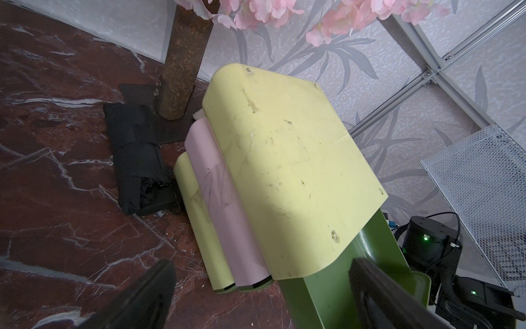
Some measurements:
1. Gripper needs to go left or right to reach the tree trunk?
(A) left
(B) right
(A) left
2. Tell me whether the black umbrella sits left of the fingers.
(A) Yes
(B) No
(A) Yes
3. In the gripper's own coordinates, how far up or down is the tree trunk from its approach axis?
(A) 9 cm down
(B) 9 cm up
(B) 9 cm up
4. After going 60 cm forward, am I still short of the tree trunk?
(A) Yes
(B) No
(B) No
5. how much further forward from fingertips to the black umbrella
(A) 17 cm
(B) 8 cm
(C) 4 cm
(A) 17 cm
